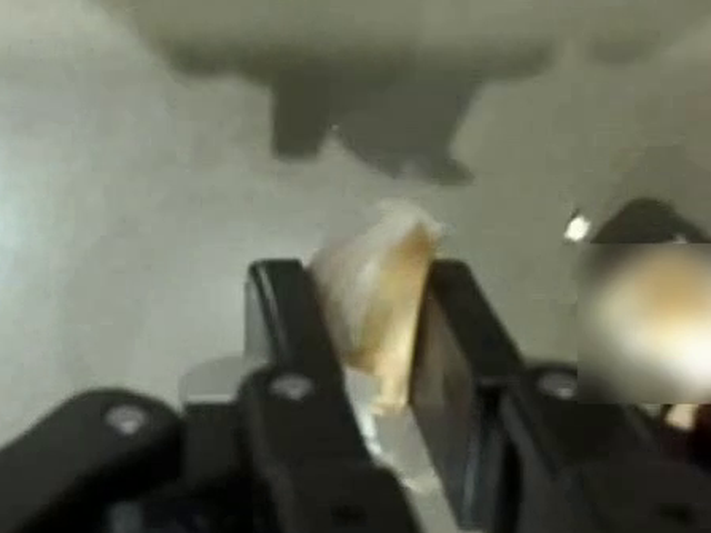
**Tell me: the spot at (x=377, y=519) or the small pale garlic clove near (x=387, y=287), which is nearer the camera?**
spot at (x=377, y=519)

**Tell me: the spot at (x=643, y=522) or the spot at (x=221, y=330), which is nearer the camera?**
spot at (x=643, y=522)

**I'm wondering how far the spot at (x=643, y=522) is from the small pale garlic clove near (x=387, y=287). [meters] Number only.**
0.069

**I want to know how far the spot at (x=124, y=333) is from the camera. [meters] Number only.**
0.222

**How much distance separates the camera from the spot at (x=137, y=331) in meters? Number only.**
0.222

